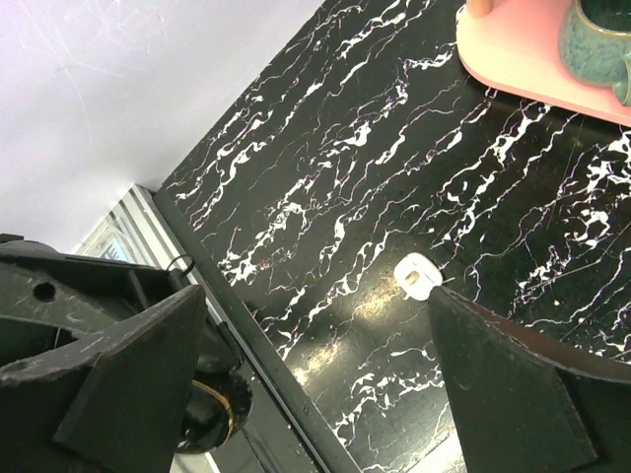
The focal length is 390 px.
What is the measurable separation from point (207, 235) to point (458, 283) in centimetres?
38.7

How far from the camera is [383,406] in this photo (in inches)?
17.74

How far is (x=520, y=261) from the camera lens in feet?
1.404

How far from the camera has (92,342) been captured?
90 mm

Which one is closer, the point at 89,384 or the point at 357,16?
the point at 89,384

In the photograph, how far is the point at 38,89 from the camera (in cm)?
51.9

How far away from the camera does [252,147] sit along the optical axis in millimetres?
626

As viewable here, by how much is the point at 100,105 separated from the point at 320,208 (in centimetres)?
37.2

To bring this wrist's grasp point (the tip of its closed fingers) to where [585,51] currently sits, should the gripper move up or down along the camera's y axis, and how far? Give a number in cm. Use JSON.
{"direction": "up", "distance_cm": 20.1}

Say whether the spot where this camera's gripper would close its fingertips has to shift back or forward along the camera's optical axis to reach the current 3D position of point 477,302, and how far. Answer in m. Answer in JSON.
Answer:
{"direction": "forward", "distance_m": 0.287}

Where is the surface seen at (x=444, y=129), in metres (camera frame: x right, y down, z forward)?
(0.162, -0.145, 0.501)

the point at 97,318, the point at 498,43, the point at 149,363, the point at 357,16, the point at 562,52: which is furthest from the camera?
the point at 357,16

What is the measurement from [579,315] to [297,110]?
0.465m

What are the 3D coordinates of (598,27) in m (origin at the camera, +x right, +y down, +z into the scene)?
(0.252, -0.193, 0.345)

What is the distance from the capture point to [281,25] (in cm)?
66.2

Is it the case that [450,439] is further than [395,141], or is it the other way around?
[395,141]

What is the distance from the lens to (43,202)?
63.3cm

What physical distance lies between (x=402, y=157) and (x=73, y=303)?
0.439 metres

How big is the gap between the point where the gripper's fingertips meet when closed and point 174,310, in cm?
5.3

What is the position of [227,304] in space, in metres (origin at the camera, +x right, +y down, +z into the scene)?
(-0.137, 0.094, 0.574)

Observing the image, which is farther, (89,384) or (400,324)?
(400,324)

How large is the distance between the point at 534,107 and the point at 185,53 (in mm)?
509

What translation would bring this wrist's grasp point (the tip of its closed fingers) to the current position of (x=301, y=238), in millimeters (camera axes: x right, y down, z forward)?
(-24, -22, 400)

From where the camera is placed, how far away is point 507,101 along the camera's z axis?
1.562 feet

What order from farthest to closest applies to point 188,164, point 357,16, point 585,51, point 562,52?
point 188,164 → point 357,16 → point 562,52 → point 585,51

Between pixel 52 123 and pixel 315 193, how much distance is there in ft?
1.306

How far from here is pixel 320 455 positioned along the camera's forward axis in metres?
0.466
